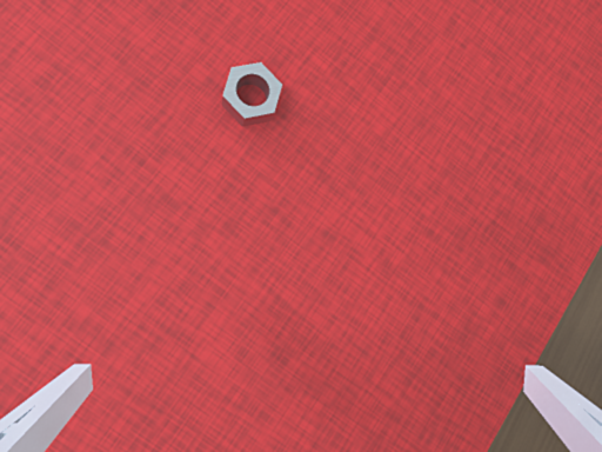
Input: i need the depth for the nut located at x=254, y=79
No need to be exact.
Output: 256 mm
Input: From where this photo was taken, how far away is the surface at x=572, y=218? No need to be exact.
Output: 290 mm
Input: What is the depth value of the surface at x=456, y=173? No need to be exact.
Output: 279 mm
Input: How far does the surface at x=268, y=426 lie from the point of view of this shot? No need to be exact.
Output: 244 mm
Input: camera to the surface at x=322, y=332 distance pls
No need to be exact.
Output: 255 mm
Input: I'd like to know the distance between the nut located at x=254, y=79 and the surface at x=167, y=73. No need to be exact.
Output: 43 mm
Input: Estimate the camera's range to the surface at x=132, y=193. No need to be exact.
Output: 245 mm
Input: From this vantage point, how far off is the surface at x=167, y=73? No need to be exact.
Output: 256 mm
